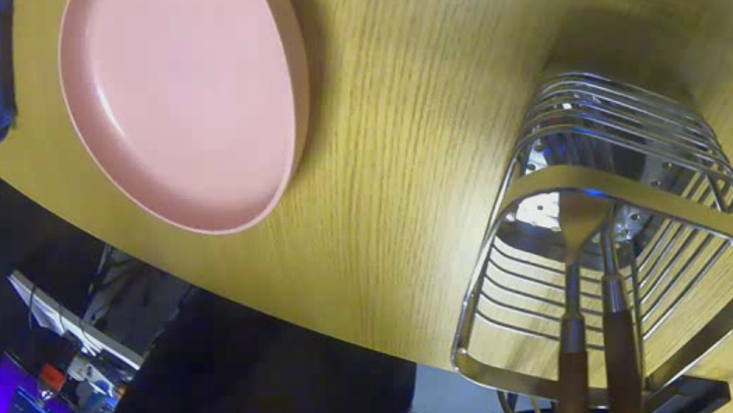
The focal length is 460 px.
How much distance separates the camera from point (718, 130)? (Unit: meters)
Close to 0.152 meters.
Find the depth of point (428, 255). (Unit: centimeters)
Point (428, 255) sits about 27.7 centimeters away.
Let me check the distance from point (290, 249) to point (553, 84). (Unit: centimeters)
Approximately 22.6 centimeters.
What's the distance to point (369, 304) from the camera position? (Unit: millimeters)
Approximately 336 millimeters.
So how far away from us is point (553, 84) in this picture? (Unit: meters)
It's roughly 0.162 meters from the lens.
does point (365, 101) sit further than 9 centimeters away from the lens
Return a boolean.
true
